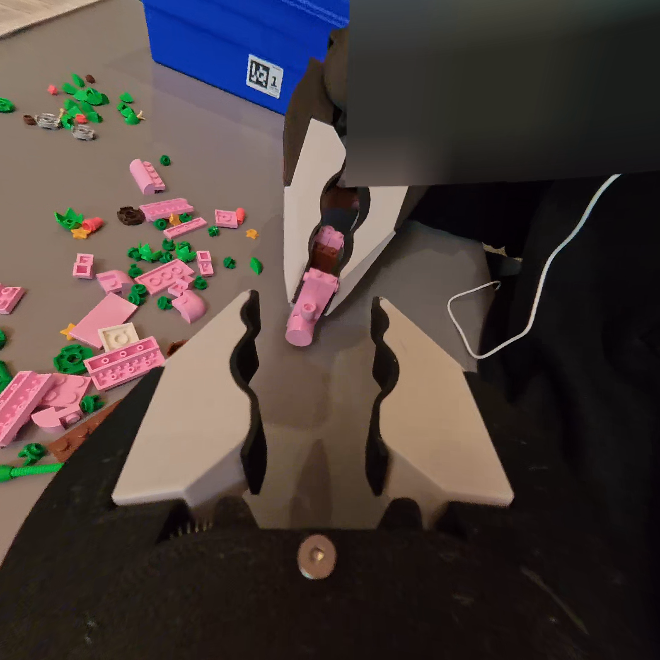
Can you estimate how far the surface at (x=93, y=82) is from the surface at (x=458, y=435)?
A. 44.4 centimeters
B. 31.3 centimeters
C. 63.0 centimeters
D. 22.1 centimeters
A.
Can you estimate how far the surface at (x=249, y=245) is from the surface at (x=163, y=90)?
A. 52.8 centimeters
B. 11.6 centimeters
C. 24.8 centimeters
C.
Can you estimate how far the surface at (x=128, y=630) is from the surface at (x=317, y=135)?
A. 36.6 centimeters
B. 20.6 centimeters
B.
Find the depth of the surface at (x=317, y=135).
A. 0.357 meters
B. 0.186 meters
B.
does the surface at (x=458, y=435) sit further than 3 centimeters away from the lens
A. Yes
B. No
A.
